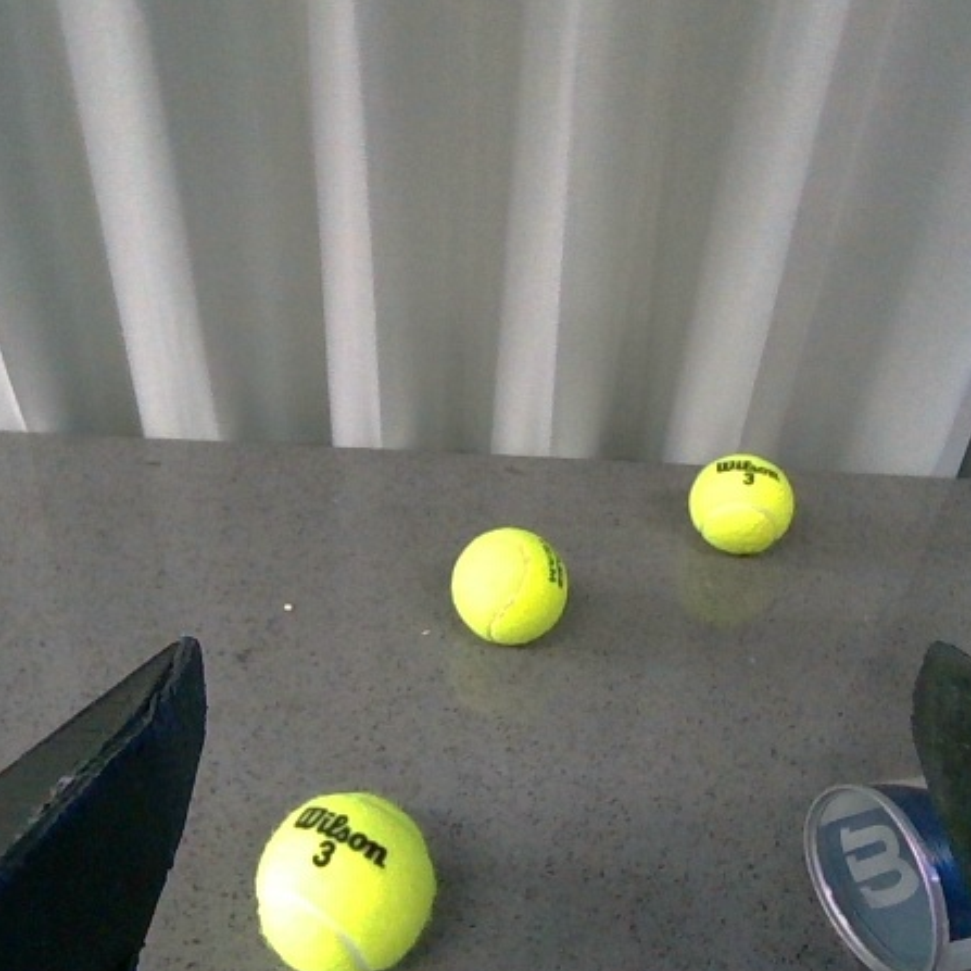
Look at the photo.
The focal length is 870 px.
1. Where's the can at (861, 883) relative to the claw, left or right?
I'm going with right.
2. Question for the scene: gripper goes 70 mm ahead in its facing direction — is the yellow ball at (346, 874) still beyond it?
yes
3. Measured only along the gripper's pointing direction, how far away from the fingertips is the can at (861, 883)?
14.1 cm along the approach axis.
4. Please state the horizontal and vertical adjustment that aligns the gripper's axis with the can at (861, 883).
The alignment correction needed for the can at (861, 883) in the gripper's own frame is 14.5 cm to the right and 23.4 cm down.
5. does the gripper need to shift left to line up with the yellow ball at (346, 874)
yes
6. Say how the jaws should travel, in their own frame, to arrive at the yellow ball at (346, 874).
Move the gripper 5.4 cm to the left, 20.6 cm down and 12.5 cm forward.
